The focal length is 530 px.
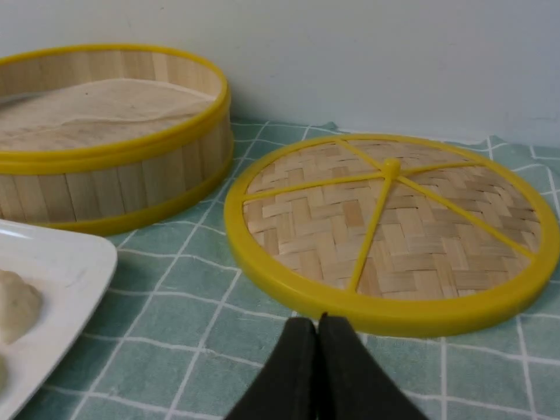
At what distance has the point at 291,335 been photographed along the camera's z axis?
104 millimetres

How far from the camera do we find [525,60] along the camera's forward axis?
502 mm

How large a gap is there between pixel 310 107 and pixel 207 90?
0.11m

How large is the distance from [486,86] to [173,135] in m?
0.32

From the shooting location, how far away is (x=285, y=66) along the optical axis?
565 mm

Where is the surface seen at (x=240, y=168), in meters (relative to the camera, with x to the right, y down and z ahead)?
(-0.038, -0.040, 0.508)

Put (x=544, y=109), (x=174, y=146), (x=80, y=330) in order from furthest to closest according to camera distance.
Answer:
(x=544, y=109) → (x=174, y=146) → (x=80, y=330)

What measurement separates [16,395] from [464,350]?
247 mm

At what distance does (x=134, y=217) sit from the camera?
1.376 ft

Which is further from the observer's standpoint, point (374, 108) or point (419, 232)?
point (374, 108)

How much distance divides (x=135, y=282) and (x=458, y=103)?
368 mm

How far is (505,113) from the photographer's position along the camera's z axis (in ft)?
1.75

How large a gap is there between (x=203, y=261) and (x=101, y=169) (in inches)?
4.07

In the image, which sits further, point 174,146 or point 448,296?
point 174,146

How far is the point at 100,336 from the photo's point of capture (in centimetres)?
32.7

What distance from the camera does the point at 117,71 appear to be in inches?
23.96

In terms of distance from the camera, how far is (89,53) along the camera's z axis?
59.6 centimetres

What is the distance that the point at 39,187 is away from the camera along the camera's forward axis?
1.295 ft

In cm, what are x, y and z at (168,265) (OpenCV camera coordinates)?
(-8.0, 4.0, 38.2)

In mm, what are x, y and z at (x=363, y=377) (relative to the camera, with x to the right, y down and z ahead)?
(14, 28, 87)

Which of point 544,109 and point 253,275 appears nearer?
point 253,275

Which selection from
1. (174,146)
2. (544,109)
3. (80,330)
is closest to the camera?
(80,330)

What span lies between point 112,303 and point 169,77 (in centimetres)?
32.2
